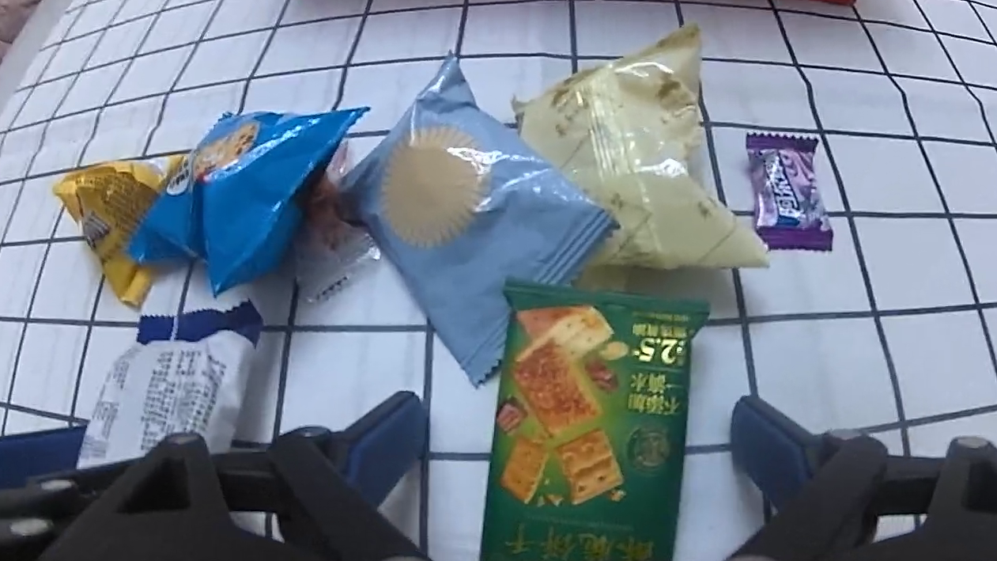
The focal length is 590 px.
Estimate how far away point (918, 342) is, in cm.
17.2
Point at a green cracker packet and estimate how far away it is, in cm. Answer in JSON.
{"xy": [585, 424], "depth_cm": 12.5}
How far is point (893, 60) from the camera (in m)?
0.237
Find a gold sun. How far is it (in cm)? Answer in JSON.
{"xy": [467, 210], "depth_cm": 16.1}
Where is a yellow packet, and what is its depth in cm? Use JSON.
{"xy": [107, 201], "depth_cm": 15.2}
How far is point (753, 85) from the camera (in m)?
0.222
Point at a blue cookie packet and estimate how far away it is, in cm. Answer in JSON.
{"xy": [253, 195], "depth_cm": 14.3}
